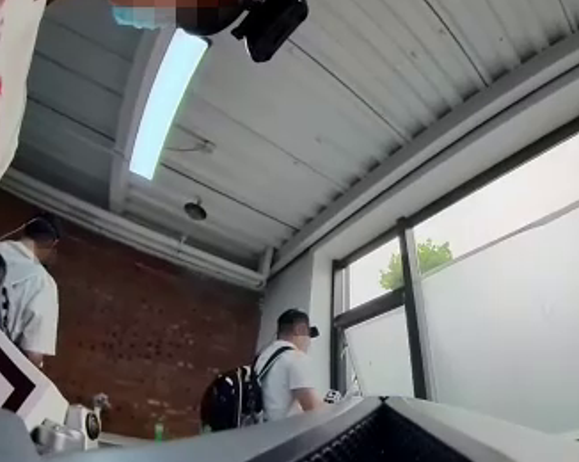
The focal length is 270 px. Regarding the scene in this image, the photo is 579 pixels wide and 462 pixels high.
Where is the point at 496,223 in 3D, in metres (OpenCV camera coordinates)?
(1.297, -0.091, 1.381)

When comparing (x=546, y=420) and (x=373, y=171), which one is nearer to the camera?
(x=546, y=420)

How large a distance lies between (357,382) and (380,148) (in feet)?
6.267

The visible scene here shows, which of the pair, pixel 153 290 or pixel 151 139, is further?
pixel 153 290

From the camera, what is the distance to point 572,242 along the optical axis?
887 mm

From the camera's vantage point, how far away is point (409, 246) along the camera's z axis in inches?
76.41

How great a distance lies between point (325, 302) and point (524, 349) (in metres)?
1.761

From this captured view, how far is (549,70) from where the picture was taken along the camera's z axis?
3.268ft

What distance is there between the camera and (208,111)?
2.014 meters

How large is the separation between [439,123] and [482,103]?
336 mm

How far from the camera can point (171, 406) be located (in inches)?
91.39

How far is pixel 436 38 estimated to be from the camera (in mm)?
1295

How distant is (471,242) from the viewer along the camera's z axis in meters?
1.498

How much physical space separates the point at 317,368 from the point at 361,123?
1.957 metres

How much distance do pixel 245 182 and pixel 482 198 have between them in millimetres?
1962

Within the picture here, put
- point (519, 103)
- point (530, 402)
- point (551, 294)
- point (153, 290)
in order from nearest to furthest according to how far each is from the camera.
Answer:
point (530, 402) < point (551, 294) < point (519, 103) < point (153, 290)

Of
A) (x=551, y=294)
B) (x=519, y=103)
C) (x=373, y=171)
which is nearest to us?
(x=551, y=294)

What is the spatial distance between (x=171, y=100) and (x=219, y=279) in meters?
2.110

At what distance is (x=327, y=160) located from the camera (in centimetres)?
218.9

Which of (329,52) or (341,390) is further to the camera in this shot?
(341,390)

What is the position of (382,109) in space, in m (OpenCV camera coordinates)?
(0.596, -0.870, 1.753)

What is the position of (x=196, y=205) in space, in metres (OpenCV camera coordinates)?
(-0.761, -0.213, 2.314)

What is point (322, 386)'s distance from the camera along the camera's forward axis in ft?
6.578
